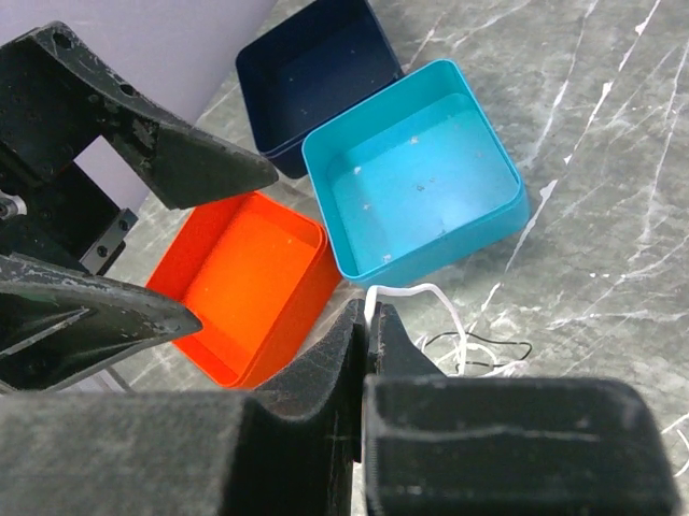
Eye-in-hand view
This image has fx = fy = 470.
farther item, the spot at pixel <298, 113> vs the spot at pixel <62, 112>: the spot at pixel <298, 113>
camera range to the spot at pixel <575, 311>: 38 centimeters
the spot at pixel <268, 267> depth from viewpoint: 55 centimeters
